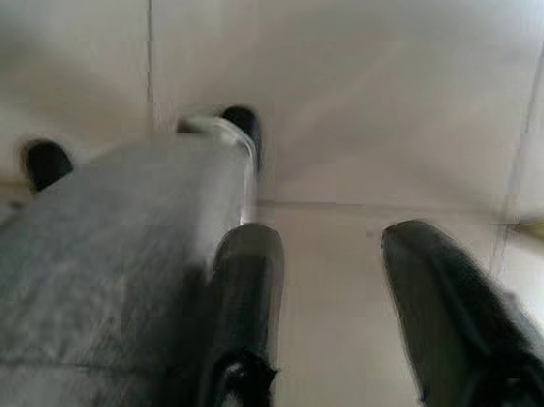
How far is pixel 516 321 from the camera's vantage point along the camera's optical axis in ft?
0.20

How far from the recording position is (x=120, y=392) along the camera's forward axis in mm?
68

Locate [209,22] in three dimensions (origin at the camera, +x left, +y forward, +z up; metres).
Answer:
(0.078, 0.486, 0.226)

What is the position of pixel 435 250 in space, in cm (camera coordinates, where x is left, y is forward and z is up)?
(-3.3, 7.8, -0.9)

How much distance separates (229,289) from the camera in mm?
66

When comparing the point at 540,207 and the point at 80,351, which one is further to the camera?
the point at 540,207

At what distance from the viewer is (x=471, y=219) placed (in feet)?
1.90

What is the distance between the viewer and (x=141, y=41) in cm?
49.3

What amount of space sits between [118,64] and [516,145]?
1.809 ft

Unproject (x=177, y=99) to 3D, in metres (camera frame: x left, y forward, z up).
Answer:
(0.125, 0.516, 0.138)

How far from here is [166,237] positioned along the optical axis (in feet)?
0.33

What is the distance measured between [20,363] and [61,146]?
21.04 inches

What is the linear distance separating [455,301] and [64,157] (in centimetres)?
56.5

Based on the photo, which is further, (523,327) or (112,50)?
(112,50)

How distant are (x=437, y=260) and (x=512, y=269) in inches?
25.47

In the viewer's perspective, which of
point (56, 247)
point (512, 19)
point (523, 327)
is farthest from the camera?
point (512, 19)

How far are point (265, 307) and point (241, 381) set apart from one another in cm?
1.3

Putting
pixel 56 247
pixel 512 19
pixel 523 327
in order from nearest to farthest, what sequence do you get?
pixel 523 327
pixel 56 247
pixel 512 19

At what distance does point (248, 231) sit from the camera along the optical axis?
80 mm

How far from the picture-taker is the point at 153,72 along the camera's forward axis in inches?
19.87

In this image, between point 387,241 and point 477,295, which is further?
point 387,241

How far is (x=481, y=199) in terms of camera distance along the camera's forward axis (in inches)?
22.37
